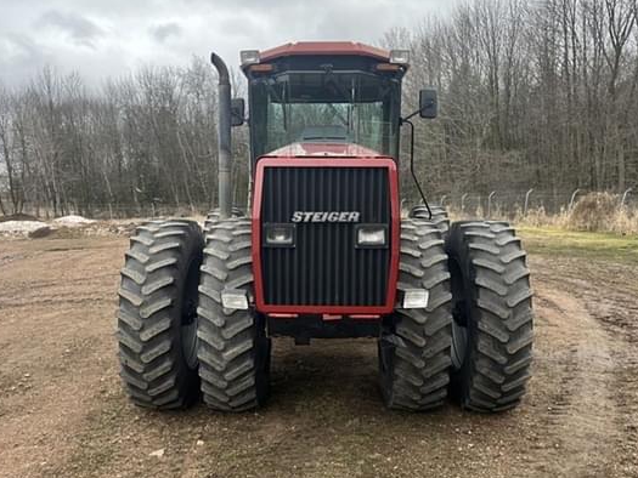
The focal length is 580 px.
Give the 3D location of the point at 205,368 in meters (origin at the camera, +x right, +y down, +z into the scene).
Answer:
(-0.76, 0.86, 3.88)

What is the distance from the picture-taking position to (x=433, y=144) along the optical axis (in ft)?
117

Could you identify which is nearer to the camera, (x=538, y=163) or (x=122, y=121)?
(x=538, y=163)

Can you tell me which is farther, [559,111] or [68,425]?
[559,111]

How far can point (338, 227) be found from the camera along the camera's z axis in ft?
12.2

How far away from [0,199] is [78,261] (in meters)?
36.0

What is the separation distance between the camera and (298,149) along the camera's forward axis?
4.59 m

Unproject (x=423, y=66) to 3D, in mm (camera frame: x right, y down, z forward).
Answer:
(6799, -11270, 37981)

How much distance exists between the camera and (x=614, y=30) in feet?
103

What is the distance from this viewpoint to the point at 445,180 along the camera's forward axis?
117ft

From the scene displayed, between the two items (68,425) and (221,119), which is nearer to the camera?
(68,425)

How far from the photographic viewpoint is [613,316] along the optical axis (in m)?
7.50

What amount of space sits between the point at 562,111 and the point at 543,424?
108 ft

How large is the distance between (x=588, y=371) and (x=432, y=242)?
2.37 metres

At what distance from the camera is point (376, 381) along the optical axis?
4.84m

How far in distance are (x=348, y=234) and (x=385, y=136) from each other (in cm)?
177

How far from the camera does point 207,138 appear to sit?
4895 centimetres

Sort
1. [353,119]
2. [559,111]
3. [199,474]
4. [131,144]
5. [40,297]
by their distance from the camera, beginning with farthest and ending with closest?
[131,144] → [559,111] → [40,297] → [353,119] → [199,474]

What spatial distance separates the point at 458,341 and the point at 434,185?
31600mm

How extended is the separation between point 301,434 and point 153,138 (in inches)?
1929

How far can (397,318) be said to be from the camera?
381 cm

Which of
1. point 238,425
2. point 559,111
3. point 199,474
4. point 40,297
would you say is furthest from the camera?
point 559,111

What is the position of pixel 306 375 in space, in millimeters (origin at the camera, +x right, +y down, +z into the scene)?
(-106, 1187, 5056)
